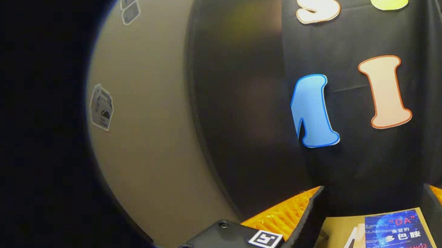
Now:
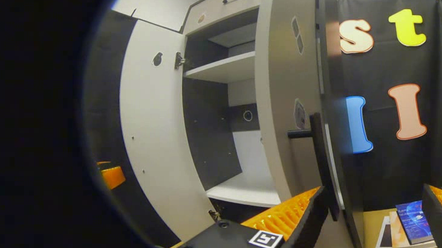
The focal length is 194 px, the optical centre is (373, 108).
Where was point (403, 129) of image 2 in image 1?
[379, 115]
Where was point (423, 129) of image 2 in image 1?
[407, 114]
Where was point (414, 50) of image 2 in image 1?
[393, 16]
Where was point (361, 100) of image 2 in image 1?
[323, 79]
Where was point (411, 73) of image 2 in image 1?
[390, 43]
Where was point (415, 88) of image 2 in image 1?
[394, 61]
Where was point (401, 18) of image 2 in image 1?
out of view
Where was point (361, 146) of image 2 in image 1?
[324, 138]
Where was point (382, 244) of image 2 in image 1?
out of view
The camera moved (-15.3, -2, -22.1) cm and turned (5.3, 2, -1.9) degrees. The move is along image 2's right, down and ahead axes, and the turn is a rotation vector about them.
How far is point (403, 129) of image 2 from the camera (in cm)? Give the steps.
Same point in image 1: (379, 115)
Lens distortion: small
With the camera's turn undone = (379, 115) rotated by (-5.3, -2, 1.9) degrees = (372, 133)
Parallax in x = 372 - 403 = -31 px
Pixels from centre = 372 - 373 = -1 px
Depth = (focal length * move right - pixels from centre * move ahead) / parallax = (194 * (-15.3) - (-1) * (-22.1)) / (-31) = (-2968.2 - 22.1) / (-31) = -2990.3 / (-31) = 96.5 cm
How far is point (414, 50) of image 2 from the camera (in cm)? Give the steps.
Same point in image 1: (393, 16)
Lens distortion: too large to triangulate
Estimated depth ~ 100.8 cm
